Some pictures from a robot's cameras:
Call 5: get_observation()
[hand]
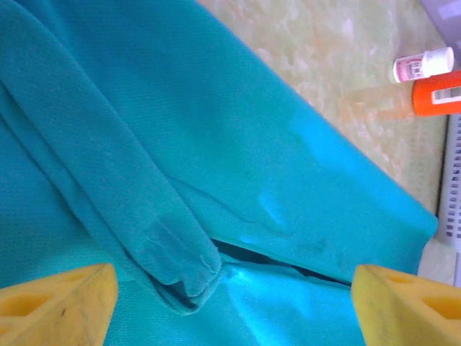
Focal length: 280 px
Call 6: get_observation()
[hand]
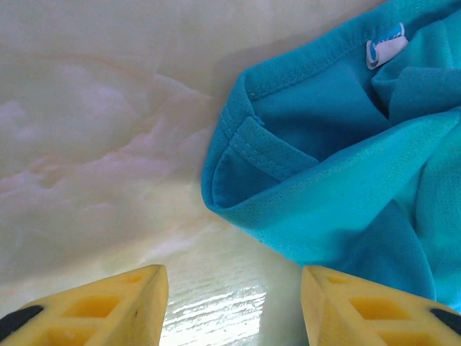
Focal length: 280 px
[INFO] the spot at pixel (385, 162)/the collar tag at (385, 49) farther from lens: collar tag at (385, 49)
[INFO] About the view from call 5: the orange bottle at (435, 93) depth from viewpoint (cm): 34
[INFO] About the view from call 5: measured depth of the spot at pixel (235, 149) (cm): 18
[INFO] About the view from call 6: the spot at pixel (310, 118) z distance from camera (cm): 12
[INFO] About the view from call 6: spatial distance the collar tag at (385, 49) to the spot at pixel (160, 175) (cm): 12
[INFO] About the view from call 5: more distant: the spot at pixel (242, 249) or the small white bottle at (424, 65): small white bottle at (424, 65)
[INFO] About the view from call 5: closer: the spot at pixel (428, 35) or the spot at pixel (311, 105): spot at pixel (311, 105)
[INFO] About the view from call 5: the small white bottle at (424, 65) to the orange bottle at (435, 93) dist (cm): 6
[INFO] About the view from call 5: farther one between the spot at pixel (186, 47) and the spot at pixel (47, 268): spot at pixel (186, 47)
